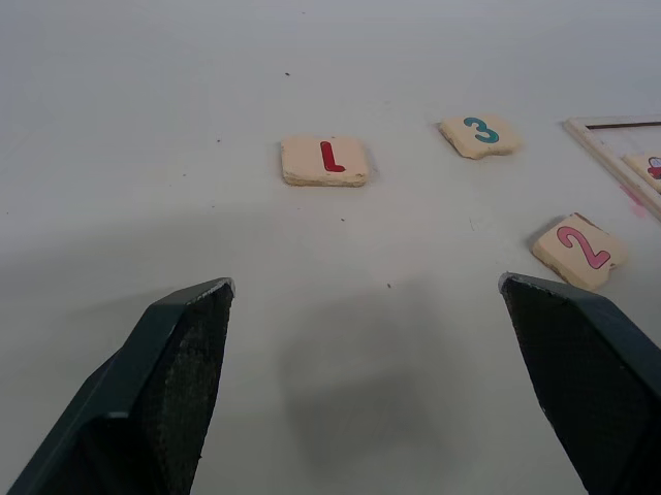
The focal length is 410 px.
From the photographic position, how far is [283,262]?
0.14m

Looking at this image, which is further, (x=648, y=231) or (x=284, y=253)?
(x=648, y=231)

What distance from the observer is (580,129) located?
0.22m

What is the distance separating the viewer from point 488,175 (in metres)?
0.19

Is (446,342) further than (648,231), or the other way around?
(648,231)

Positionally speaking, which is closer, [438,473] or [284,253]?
[438,473]

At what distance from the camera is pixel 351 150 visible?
176 millimetres

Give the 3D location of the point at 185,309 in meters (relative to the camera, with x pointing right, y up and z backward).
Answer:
(-0.026, -0.011, -0.073)

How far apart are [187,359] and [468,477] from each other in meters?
0.08

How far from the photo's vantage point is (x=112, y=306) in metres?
0.11

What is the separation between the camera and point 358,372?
116 millimetres

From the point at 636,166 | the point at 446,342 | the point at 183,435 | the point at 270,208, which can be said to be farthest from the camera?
the point at 636,166

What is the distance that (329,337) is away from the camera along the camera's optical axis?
12.1 centimetres

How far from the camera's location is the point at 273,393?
10.7 cm

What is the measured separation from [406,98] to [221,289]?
163 millimetres

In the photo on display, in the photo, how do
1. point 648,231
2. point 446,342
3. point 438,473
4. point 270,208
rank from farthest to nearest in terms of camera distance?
point 648,231
point 270,208
point 446,342
point 438,473

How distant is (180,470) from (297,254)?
8.1cm

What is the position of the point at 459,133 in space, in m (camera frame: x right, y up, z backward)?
(0.063, 0.055, -0.198)

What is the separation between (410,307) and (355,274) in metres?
0.02

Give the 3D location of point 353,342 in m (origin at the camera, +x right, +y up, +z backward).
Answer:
(0.007, -0.029, -0.121)

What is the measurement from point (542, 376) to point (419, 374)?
0.131ft

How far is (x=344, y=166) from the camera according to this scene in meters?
0.17

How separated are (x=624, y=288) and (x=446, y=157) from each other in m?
0.09
